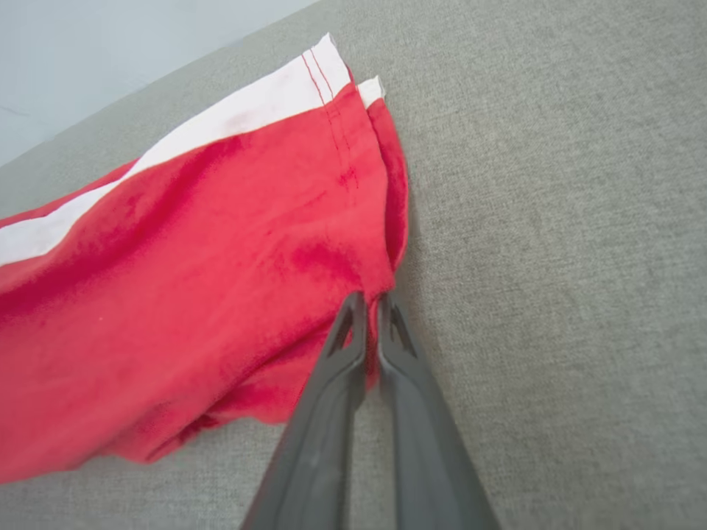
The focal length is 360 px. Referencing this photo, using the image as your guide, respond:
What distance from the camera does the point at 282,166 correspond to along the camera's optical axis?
0.524 ft

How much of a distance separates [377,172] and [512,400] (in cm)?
9.0

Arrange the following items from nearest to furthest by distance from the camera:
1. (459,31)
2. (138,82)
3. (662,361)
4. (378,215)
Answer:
(662,361)
(378,215)
(459,31)
(138,82)

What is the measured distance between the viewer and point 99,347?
0.160m

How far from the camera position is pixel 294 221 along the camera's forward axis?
0.142m

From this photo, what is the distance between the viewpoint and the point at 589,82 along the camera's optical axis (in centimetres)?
13.3

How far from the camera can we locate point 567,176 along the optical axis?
0.390 ft

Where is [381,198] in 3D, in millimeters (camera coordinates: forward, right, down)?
(129, 10, -24)

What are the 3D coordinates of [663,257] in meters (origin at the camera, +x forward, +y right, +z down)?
(0.097, 0.091, -0.002)

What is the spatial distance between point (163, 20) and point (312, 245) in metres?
0.521

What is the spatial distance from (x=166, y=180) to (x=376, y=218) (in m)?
0.108

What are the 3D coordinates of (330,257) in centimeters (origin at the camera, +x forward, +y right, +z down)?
(12.5, -0.8, -0.3)

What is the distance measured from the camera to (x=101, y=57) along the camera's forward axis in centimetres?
51.7

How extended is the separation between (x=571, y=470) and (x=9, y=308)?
25.1 cm

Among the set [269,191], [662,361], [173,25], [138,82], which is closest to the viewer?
[662,361]

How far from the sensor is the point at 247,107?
177 mm

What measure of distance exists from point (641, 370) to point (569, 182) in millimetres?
63

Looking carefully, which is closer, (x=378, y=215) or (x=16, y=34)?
(x=378, y=215)

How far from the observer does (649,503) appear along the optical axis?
7.9 centimetres

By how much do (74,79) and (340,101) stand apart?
59.2 centimetres

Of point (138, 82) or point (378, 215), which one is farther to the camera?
point (138, 82)

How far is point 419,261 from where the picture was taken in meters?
0.127

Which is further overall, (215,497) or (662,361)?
(215,497)
